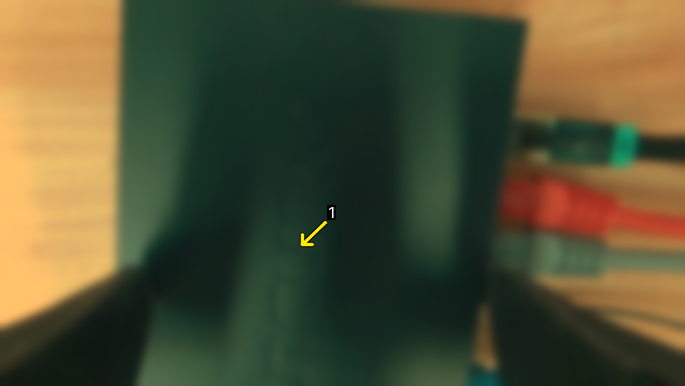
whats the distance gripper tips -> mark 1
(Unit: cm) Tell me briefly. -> The gap is 1.2 cm.
